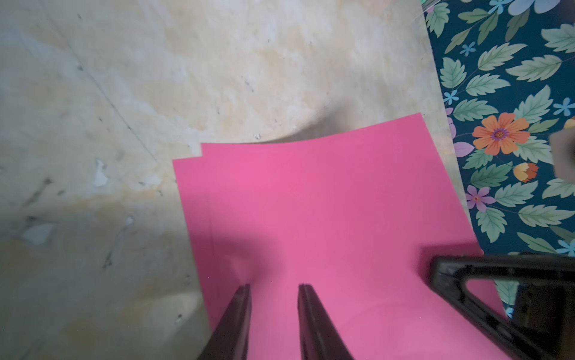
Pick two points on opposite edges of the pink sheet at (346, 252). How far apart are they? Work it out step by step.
True size ≈ 16.0 cm
Endpoints: (198, 273), (474, 234)
Size in the image = √((474 - 198)² + (273 - 234)²) = 279 px
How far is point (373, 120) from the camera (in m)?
0.23
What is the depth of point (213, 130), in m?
0.11
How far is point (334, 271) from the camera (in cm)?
12.2
